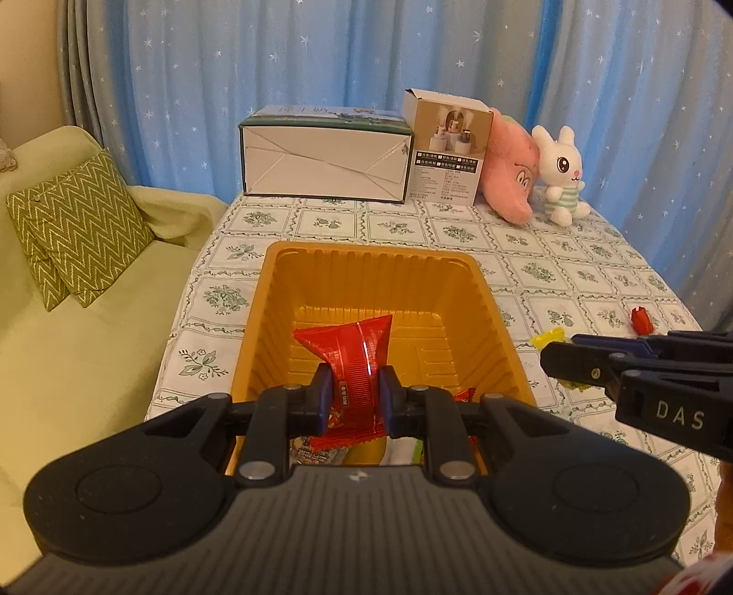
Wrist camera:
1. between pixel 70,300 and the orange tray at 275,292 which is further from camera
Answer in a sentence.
Of pixel 70,300 and the orange tray at 275,292, the more remote from the camera is pixel 70,300.
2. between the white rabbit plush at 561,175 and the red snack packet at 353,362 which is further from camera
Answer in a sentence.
Of the white rabbit plush at 561,175 and the red snack packet at 353,362, the more remote from the camera is the white rabbit plush.
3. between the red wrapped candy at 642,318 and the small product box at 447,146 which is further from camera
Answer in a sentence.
Of the red wrapped candy at 642,318 and the small product box at 447,146, the more remote from the camera is the small product box.
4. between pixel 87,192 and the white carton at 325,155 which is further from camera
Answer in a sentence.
Of pixel 87,192 and the white carton at 325,155, the more remote from the camera is pixel 87,192.
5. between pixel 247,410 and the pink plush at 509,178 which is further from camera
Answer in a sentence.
Of pixel 247,410 and the pink plush at 509,178, the more remote from the camera is the pink plush at 509,178.
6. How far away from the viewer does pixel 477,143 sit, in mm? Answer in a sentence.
The estimated depth of pixel 477,143 from the camera is 514 millimeters.
